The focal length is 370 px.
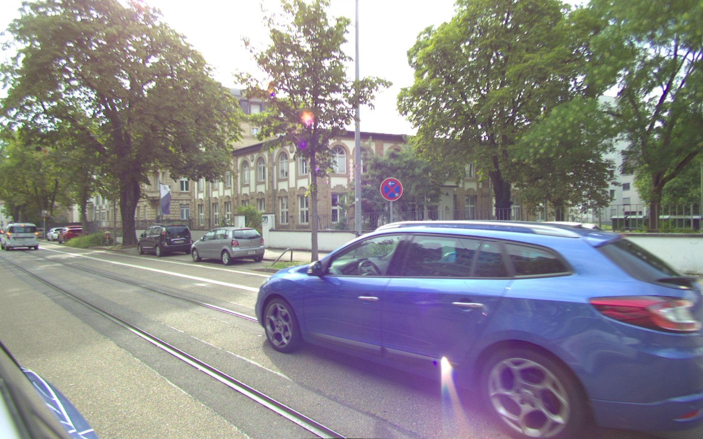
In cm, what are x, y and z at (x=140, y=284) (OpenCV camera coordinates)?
(-531, 166, 942)

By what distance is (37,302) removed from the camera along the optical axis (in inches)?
281

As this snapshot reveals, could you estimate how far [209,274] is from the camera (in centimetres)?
1146

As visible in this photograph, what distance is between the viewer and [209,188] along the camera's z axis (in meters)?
37.4

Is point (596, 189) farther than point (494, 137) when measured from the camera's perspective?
No

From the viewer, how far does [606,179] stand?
1699cm

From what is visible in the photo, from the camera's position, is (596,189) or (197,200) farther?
(197,200)

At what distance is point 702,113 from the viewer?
12328mm

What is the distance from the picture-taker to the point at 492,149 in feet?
64.9

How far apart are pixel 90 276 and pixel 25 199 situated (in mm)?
52536

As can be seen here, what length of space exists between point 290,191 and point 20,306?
22.2m

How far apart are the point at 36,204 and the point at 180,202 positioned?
72.5 ft

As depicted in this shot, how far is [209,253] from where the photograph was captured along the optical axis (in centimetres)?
1484

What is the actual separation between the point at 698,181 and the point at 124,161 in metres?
55.3

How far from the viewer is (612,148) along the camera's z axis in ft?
50.1

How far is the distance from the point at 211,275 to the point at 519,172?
637 inches

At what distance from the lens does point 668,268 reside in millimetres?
2073

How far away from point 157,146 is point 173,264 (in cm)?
847

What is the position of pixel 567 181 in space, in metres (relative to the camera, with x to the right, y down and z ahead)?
(10.33, -1.68, 17.06)

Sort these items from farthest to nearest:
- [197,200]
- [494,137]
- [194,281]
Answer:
1. [197,200]
2. [494,137]
3. [194,281]

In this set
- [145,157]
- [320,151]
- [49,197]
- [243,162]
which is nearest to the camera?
[320,151]

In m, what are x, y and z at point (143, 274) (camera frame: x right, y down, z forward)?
(-6.28, 1.71, 11.34)

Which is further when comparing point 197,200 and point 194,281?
point 197,200
